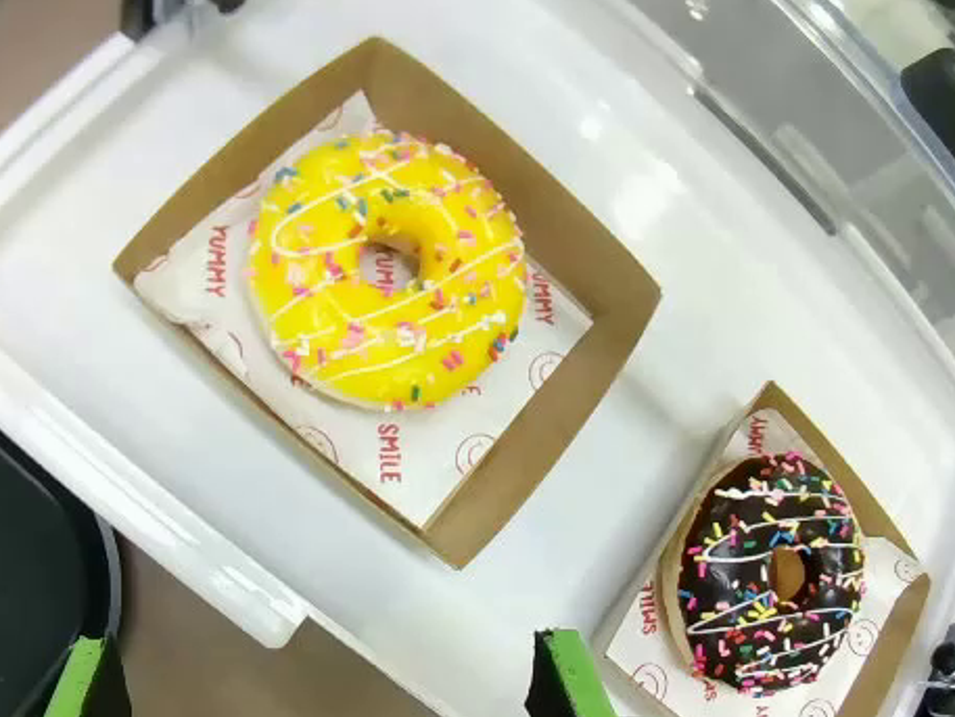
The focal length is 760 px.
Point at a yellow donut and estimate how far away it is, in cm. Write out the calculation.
Location: (373, 345)
Edge pixels: (251, 253), (525, 288)
Size in pixels = √((525 - 251)² + (288 - 253)²) = 276 px
True size ≈ 9.0 cm
Distance = focal length × true size / size in pixels = 760 × 9.0 / 276 = 24.8 cm
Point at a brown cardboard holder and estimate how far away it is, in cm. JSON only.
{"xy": [569, 241], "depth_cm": 26.6}
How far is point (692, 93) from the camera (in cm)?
30.5
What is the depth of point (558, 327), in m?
0.281
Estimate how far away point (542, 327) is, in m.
0.279
